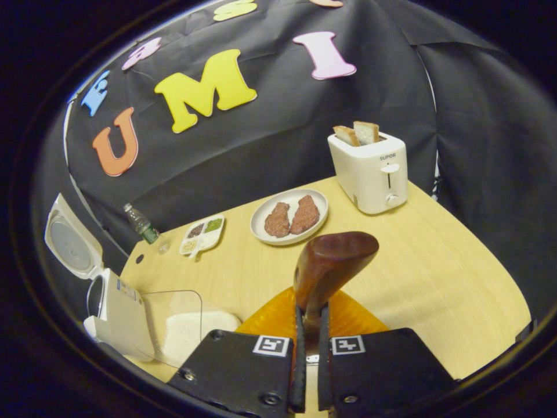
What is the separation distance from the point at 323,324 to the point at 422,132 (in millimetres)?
896

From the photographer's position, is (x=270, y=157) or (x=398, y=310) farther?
(x=270, y=157)

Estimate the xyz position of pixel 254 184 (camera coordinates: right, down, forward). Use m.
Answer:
(-0.095, -0.105, 0.721)

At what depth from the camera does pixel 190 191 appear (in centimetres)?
71.3

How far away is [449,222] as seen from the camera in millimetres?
253

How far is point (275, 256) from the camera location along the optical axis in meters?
0.375

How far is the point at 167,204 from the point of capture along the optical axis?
0.727m

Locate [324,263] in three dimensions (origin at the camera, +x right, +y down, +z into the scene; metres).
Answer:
(0.018, 0.025, 0.071)

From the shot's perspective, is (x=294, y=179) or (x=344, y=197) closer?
(x=344, y=197)

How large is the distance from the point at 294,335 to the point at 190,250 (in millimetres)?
490

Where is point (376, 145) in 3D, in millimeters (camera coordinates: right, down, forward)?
(179, -139, 300)

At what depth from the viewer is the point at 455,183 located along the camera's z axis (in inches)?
22.07

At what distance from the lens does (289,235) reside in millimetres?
408

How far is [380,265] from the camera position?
0.862 ft

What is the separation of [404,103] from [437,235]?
0.641m

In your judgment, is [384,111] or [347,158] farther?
[384,111]

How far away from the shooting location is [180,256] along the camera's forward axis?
49.4cm

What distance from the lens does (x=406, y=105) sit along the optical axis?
51.2 centimetres

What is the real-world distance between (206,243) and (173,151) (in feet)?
1.444

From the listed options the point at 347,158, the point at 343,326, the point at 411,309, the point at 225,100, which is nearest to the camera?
the point at 343,326

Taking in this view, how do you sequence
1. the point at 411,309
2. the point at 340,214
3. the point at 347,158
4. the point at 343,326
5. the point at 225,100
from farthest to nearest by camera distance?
the point at 225,100 > the point at 340,214 > the point at 347,158 > the point at 411,309 > the point at 343,326

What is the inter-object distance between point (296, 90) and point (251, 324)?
70.3 cm

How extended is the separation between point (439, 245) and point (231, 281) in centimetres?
40.9
